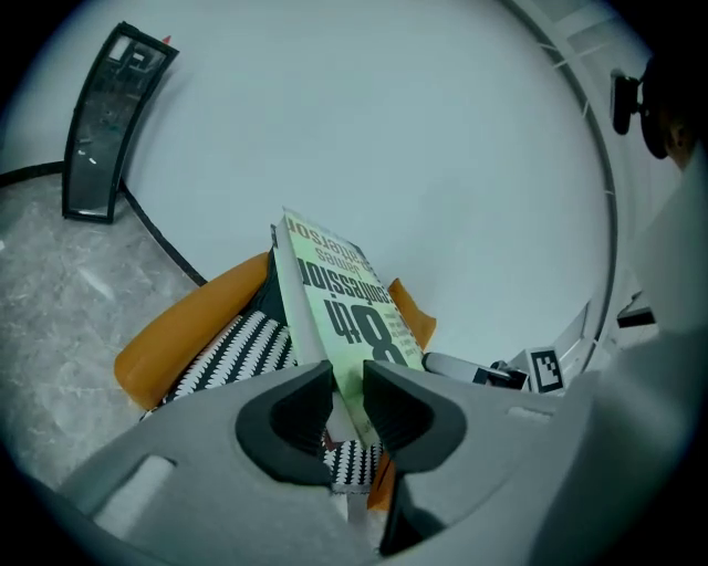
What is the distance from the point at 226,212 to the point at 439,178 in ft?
2.840

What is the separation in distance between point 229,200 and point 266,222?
191 mm

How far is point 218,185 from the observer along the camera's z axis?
0.513m

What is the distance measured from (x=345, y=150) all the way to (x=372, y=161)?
0.338 ft

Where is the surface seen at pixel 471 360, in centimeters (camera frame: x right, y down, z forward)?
(84.4, 56.4, 98.4)

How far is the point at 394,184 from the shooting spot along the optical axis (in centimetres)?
55.7

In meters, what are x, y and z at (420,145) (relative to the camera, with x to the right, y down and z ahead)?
(0.250, -0.512, 0.493)

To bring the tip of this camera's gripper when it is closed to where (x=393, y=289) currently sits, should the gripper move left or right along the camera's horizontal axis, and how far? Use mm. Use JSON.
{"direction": "right", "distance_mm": 150}

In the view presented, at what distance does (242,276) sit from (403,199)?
62.0 cm

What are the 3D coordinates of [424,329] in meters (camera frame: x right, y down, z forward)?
(0.304, 0.206, 0.673)

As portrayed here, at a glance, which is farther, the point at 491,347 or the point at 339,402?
the point at 491,347

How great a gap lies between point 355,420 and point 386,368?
0.047 metres

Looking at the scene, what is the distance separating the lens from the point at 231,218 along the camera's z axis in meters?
0.572

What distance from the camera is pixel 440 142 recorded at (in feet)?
1.585

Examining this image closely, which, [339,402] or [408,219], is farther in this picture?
[408,219]

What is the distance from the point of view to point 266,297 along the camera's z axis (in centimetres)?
59.6

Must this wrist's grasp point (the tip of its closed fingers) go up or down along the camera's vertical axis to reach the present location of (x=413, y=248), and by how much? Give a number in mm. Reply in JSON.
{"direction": "up", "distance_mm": 194}

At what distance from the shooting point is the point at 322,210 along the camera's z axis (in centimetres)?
58.9

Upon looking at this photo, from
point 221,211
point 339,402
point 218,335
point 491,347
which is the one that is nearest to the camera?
point 339,402

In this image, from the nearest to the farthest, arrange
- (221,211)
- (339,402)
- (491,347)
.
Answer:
(339,402)
(221,211)
(491,347)

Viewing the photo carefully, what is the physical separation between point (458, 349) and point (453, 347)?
6.1 cm

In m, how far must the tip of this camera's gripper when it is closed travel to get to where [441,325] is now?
0.870

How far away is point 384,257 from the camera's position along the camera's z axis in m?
0.668

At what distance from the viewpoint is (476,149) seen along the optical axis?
1.591 ft

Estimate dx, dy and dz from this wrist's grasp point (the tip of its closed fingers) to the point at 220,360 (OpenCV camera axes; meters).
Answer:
(-0.381, 0.168, 0.260)

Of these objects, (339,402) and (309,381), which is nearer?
(309,381)

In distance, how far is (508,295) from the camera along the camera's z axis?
2.516 ft
